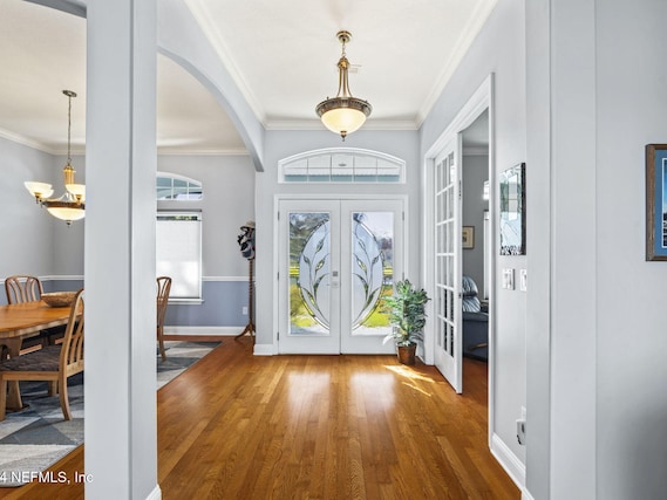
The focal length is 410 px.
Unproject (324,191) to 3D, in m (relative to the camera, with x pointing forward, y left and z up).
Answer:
(5.11, 0.12, 0.74)

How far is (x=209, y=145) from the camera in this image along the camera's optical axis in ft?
20.2

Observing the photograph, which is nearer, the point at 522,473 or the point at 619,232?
the point at 619,232

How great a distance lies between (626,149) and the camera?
177 centimetres

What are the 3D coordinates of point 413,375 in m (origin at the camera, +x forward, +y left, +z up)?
(4.25, -0.84, -1.32)

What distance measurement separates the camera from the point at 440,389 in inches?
149

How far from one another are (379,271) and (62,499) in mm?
3715

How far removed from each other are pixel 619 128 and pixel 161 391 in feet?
13.0

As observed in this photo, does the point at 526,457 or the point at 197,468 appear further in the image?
the point at 197,468

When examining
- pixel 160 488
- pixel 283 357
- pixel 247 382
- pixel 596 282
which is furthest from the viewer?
pixel 283 357

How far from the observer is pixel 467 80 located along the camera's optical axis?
3149mm

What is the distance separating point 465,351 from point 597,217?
3464mm

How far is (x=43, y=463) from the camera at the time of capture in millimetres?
2470

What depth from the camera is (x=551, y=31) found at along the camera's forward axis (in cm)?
170

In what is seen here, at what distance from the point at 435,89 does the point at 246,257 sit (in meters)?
3.40

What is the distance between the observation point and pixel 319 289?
5.12 metres

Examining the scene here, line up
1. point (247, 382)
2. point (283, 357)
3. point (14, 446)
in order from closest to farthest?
point (14, 446) < point (247, 382) < point (283, 357)

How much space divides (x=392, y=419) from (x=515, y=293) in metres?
1.44

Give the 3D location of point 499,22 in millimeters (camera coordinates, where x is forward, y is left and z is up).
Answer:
(2489, -1026, 1400)

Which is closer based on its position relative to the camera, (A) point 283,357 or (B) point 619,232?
(B) point 619,232

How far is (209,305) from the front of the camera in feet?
21.0

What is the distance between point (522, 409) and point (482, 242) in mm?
4535

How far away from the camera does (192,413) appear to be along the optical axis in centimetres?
325
